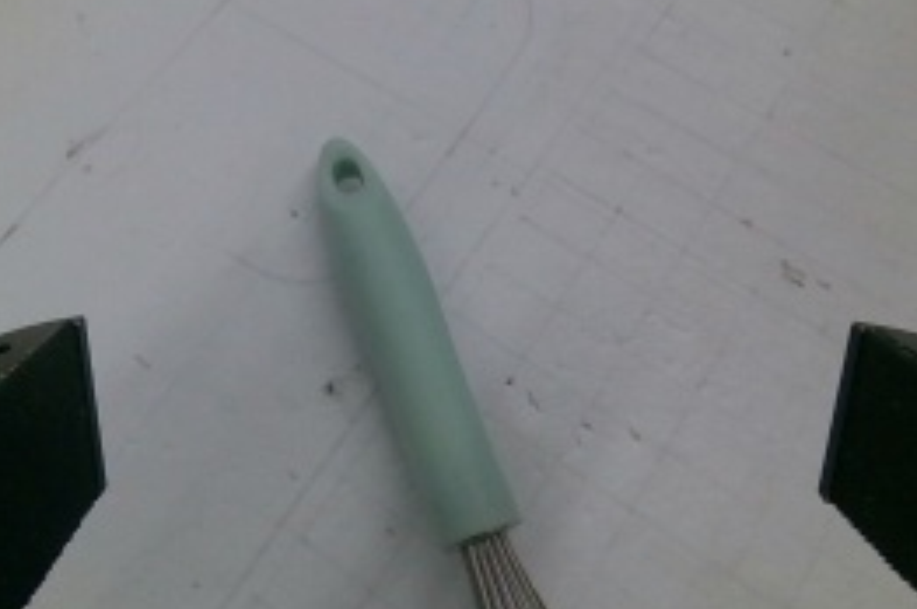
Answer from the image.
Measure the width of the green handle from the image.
2cm.
